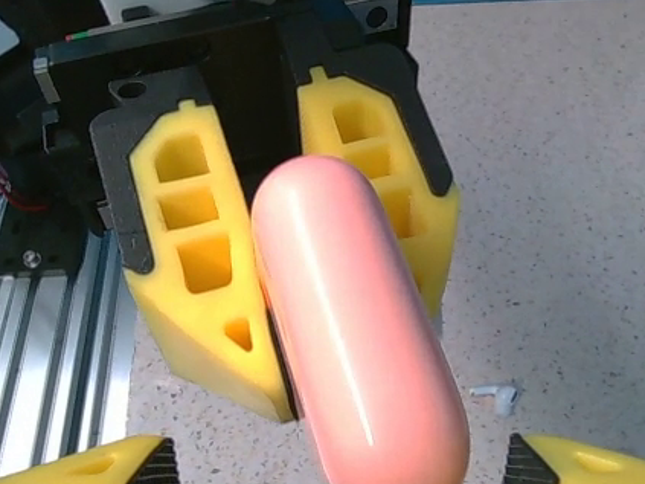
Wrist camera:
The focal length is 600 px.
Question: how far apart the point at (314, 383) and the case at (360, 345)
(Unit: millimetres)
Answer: 9 mm

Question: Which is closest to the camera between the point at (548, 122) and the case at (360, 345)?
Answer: the case at (360, 345)

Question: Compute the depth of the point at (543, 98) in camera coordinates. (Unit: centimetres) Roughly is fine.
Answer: 60 cm

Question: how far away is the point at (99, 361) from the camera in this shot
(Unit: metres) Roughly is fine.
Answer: 0.44 m

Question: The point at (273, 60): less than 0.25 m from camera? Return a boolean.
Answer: true

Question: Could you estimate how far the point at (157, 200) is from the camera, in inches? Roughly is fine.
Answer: 5 in

